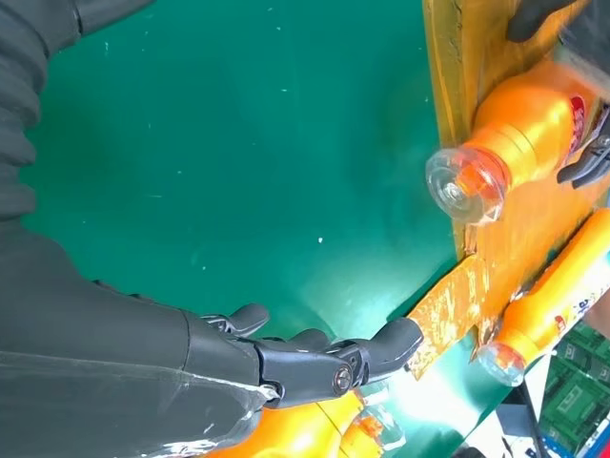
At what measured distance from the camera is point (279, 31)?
0.212 metres

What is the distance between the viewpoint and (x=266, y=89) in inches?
8.71

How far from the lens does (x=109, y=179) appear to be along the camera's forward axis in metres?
0.196

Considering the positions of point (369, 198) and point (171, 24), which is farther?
point (369, 198)

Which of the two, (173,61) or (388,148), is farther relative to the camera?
(388,148)

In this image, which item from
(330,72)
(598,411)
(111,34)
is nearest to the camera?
(111,34)

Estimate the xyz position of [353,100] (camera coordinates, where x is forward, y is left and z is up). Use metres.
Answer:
(0.255, -0.030, 0.080)

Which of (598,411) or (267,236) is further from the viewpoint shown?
(598,411)

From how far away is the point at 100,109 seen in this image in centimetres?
18.2

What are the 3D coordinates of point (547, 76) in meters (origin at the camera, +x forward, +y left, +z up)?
(0.290, -0.175, 0.110)

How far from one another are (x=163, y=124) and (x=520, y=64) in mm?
287

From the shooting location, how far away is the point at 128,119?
0.623 feet

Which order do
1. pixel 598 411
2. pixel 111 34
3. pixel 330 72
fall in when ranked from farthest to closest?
pixel 598 411, pixel 330 72, pixel 111 34

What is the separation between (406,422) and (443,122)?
14.95 inches

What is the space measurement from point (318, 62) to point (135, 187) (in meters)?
0.120

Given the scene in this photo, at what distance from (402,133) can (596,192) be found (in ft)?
1.326

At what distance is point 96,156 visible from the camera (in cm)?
18.8

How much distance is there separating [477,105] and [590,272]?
1.017 feet

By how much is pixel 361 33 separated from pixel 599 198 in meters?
0.502

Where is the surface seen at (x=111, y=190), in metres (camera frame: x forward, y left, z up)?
(0.198, 0.092, 0.018)

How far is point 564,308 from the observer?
1.583 ft

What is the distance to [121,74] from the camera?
18.1 cm

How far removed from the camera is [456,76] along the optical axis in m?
0.295
